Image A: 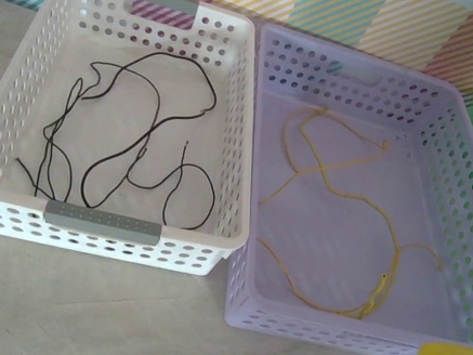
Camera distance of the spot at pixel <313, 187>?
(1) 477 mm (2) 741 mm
1
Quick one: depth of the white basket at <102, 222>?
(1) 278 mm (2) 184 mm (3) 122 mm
1
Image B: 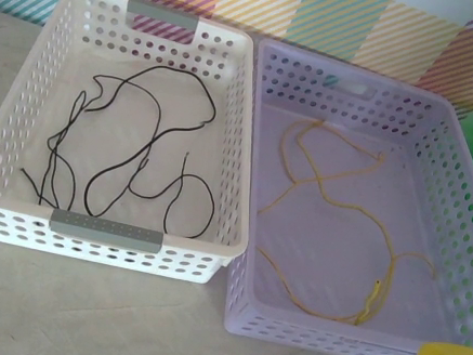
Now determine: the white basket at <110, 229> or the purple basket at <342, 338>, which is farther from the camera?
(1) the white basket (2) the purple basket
2
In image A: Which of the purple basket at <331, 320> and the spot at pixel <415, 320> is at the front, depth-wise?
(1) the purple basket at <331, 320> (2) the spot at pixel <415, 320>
1
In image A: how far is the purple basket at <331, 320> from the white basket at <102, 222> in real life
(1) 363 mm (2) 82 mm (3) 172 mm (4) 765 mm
3
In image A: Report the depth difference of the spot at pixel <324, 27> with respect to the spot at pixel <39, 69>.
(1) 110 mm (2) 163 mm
1
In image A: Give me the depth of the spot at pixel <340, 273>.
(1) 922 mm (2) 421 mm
2
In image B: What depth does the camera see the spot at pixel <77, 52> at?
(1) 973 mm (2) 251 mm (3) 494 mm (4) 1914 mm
3
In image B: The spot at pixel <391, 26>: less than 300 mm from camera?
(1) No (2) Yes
1
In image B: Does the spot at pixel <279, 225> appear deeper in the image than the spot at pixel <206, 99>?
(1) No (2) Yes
1
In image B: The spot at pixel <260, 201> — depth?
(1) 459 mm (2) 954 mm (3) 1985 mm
1
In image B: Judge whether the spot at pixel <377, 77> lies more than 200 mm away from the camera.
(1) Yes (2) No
1
